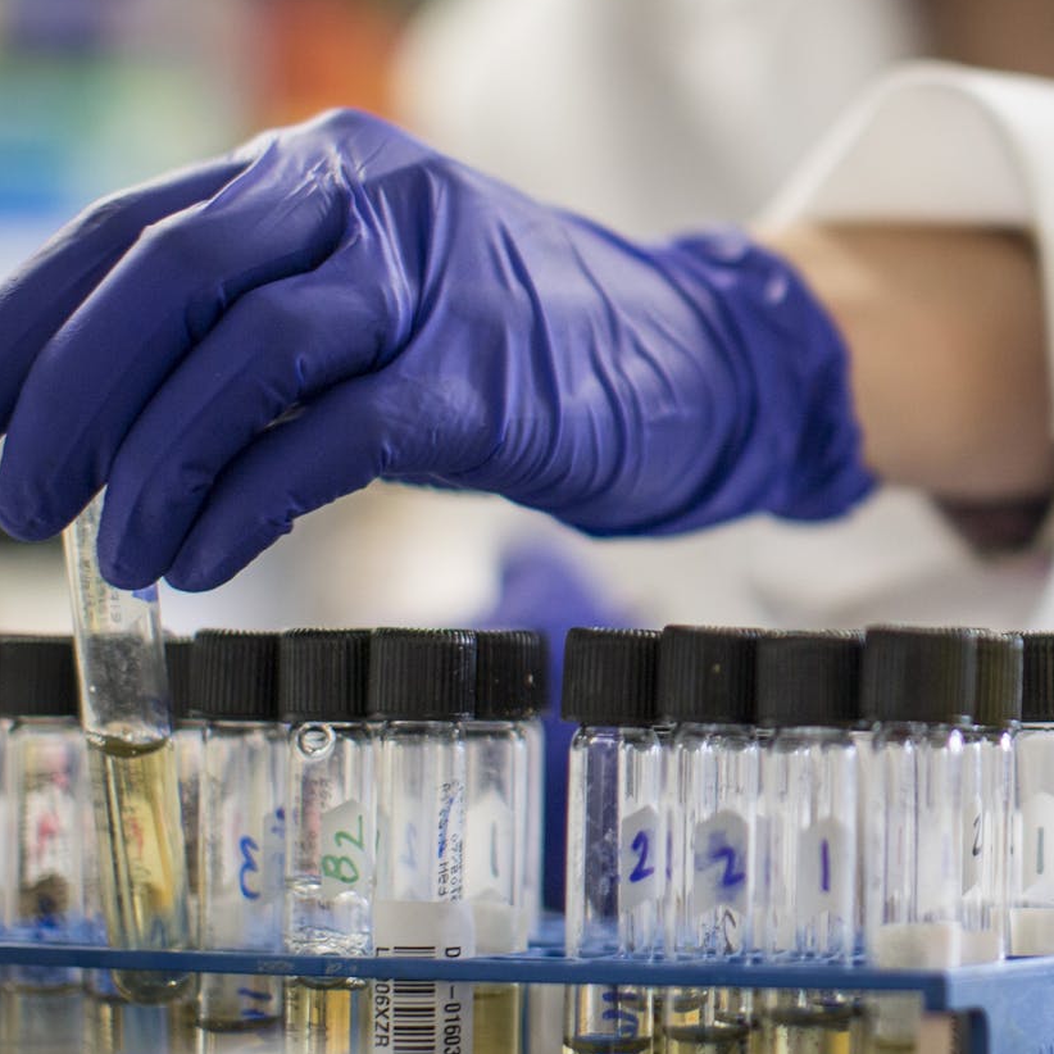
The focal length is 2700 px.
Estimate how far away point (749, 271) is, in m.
0.630
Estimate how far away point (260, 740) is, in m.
0.499
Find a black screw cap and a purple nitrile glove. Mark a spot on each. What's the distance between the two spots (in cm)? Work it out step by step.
Black screw cap: at (920, 673), depth ≈ 44.6 cm
Purple nitrile glove: at (381, 360), depth ≈ 49.0 cm
Difference in the image plane ≈ 10.9 cm
Depth difference = 49.0 − 44.6 = 4.4 cm
Distance = √(difference in the image plane² + depth difference²) = √(10.9² + 4.4²) = 11.8 cm
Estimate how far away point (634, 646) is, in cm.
46.4
